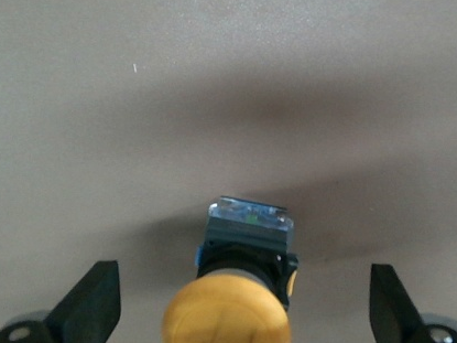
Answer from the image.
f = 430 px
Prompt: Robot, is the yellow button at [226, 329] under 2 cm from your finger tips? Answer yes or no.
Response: No

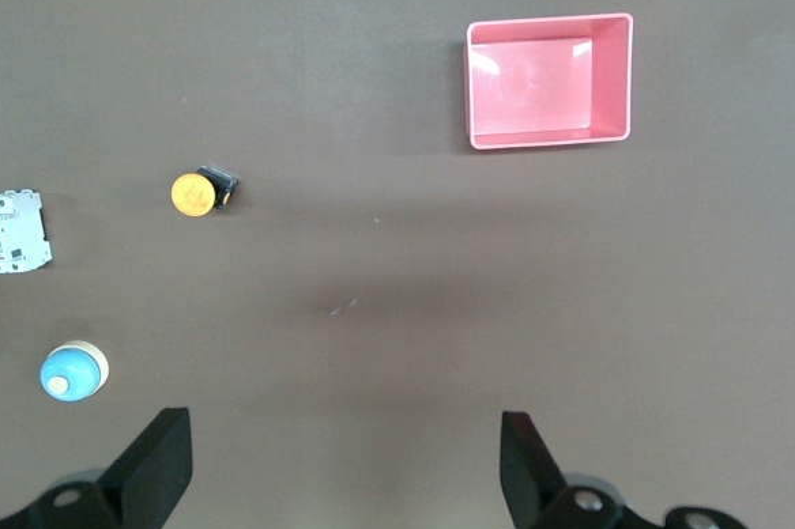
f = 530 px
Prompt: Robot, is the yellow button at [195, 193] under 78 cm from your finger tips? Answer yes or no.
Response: Yes

